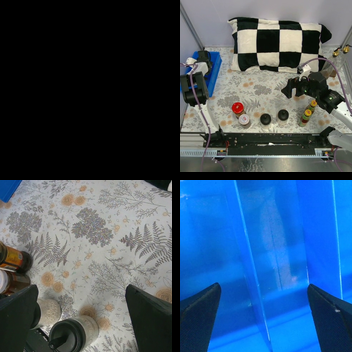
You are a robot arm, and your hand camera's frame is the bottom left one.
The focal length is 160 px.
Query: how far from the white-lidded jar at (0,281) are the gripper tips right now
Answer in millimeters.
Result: Approximately 281 millimetres.
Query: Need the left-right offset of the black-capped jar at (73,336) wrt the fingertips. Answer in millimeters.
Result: 13 millimetres left.
